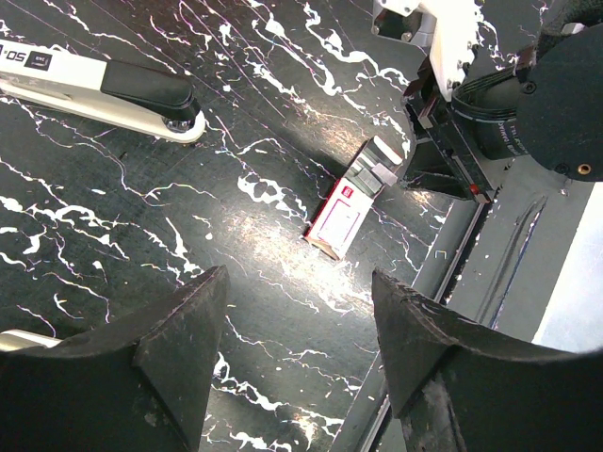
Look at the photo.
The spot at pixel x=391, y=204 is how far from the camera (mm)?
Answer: 375
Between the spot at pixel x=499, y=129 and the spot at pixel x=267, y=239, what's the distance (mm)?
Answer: 202
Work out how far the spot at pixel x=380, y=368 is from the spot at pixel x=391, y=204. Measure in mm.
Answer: 163
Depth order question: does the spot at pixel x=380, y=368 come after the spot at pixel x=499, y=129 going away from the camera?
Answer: Yes.
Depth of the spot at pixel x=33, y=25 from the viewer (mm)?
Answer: 294
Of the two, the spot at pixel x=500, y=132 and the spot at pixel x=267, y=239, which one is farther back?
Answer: spot at pixel x=267, y=239
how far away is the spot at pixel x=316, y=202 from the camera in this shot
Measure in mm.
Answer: 351
